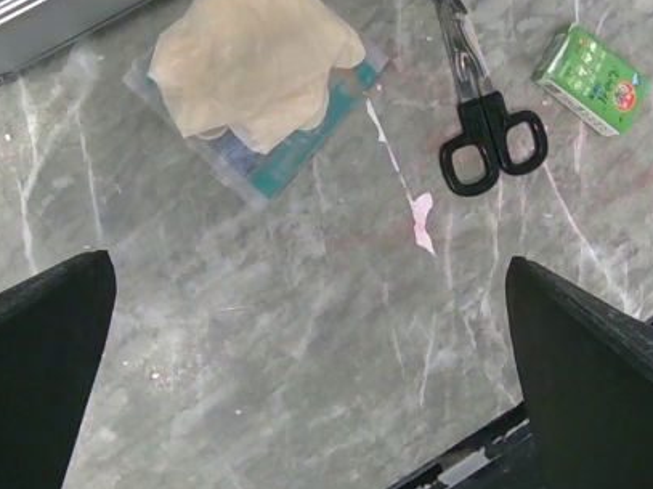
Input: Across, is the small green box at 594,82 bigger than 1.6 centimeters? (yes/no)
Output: yes
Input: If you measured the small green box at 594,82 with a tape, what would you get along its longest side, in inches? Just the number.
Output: 2.4
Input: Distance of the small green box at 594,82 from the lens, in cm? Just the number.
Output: 35.8
